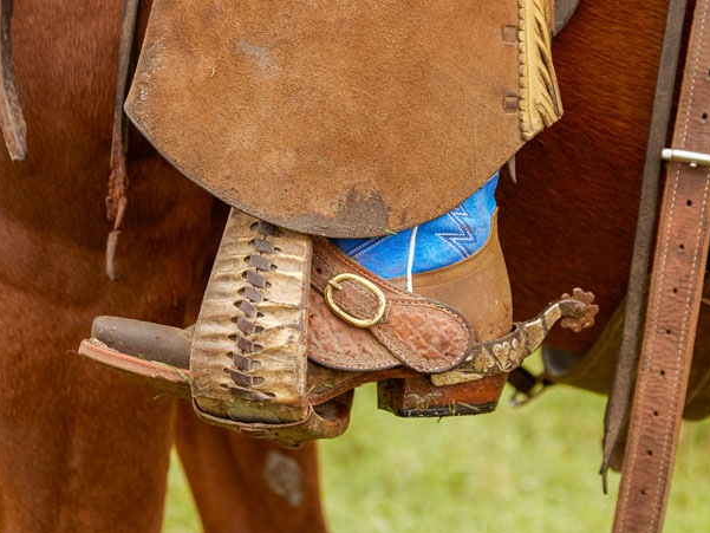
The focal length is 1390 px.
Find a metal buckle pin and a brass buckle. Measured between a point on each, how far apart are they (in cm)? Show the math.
Metal buckle pin: pixel (698, 160), depth ≈ 106.3 cm
Brass buckle: pixel (340, 311), depth ≈ 102.4 cm
Difference in the image plane ≈ 29.7 cm
Depth difference = 106.3 − 102.4 = 3.9 cm
Distance = √(difference in the image plane² + depth difference²) = √(29.7² + 3.9²) = 30.0 cm
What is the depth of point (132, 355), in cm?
103.8
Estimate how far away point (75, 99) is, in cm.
110.7
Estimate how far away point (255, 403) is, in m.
1.011
